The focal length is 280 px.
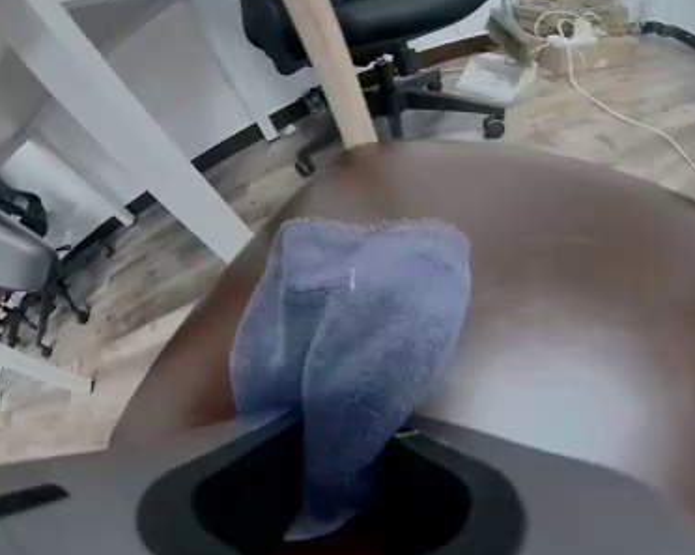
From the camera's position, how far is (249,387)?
0.344 feet

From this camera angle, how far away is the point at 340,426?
8.3 centimetres

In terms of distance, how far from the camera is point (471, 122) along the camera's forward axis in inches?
32.38

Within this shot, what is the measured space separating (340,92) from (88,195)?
162.2cm

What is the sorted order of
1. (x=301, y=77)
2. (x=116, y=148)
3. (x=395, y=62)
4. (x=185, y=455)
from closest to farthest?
(x=185, y=455)
(x=116, y=148)
(x=395, y=62)
(x=301, y=77)

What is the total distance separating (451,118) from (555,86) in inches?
18.19

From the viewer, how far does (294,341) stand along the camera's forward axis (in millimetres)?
100

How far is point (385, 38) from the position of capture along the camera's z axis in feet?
1.268

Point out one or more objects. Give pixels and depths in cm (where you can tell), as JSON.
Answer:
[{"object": "seat", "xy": [615, 342]}, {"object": "white desk", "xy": [73, 58]}, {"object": "cloth", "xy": [352, 342], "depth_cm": 9.0}]

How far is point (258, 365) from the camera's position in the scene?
0.341 feet

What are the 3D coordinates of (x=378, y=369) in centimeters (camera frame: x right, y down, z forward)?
(1.0, 2.8, 8.4)

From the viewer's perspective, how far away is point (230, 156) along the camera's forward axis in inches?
48.38

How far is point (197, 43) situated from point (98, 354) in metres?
1.257

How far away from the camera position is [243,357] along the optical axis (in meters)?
0.107

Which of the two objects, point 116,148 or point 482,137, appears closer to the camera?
point 116,148

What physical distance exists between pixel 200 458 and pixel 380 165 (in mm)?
197

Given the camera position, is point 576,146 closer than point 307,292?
No

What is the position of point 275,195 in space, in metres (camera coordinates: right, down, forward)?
(-0.251, -0.288, 0.945)
